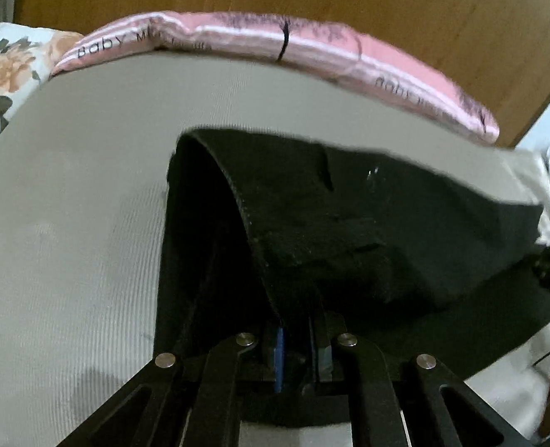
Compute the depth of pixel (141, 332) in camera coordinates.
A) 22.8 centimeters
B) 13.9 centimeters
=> B)
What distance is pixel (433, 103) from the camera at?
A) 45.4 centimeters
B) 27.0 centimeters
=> A)
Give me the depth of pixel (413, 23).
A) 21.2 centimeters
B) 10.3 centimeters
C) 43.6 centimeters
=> C)
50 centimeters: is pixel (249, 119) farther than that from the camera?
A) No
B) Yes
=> A)
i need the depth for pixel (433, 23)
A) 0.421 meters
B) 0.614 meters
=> A)
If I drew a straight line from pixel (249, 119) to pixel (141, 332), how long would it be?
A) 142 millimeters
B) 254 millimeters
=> B)
